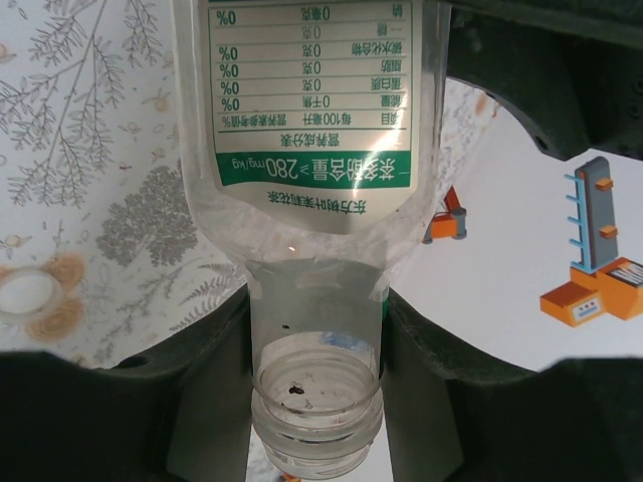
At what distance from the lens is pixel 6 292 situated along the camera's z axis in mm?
273

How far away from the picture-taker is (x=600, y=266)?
2.065 ft

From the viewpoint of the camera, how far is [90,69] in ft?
0.823

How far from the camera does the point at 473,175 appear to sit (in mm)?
780

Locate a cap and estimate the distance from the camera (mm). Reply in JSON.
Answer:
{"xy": [27, 291], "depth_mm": 283}

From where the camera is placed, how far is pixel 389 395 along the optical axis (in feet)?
0.371

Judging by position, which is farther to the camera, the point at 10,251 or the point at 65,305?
the point at 65,305

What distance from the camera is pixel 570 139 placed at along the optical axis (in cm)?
15.3

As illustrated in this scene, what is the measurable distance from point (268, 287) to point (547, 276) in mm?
685

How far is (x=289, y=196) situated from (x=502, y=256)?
0.703 m

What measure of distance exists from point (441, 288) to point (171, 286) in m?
0.527

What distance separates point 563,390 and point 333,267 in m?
0.066

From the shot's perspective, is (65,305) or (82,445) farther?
(65,305)

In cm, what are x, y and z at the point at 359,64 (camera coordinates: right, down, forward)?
(0.8, -3.7, 8.4)

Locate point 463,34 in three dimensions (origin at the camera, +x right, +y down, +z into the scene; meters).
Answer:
(0.050, -0.072, 0.139)

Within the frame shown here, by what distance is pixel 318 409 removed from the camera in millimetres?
113

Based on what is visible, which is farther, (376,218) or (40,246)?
(40,246)

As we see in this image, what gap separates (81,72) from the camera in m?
0.248
